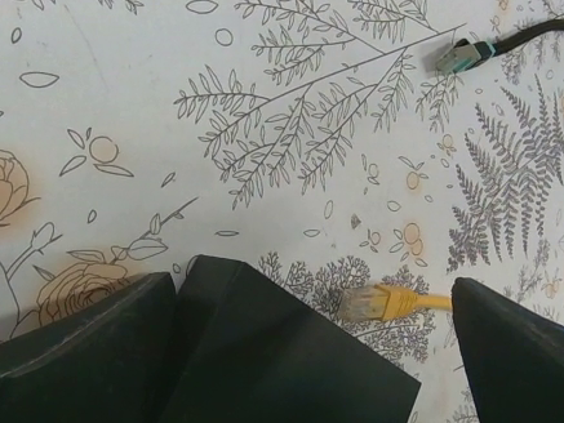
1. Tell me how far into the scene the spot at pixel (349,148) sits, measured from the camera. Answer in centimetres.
approximately 20.3 centimetres
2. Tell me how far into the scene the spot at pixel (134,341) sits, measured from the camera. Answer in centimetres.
approximately 12.2 centimetres
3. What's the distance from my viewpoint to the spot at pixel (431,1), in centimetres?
approximately 23.5 centimetres
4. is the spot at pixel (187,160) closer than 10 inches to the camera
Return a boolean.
true
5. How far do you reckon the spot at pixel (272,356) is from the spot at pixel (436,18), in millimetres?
approximately 180 millimetres
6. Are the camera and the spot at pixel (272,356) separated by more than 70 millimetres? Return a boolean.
true
